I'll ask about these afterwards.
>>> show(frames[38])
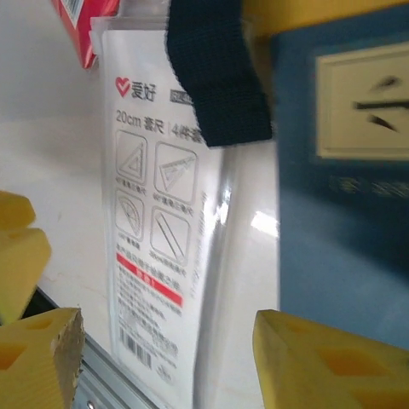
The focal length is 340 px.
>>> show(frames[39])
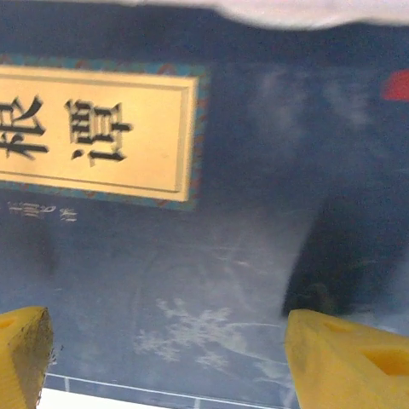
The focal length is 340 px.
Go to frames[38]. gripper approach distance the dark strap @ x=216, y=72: 46 millimetres
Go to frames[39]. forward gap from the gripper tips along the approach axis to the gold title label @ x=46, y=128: 11 millimetres
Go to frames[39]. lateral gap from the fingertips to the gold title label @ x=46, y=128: 30 millimetres left
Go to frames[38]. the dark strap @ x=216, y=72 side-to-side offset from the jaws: 15 millimetres right
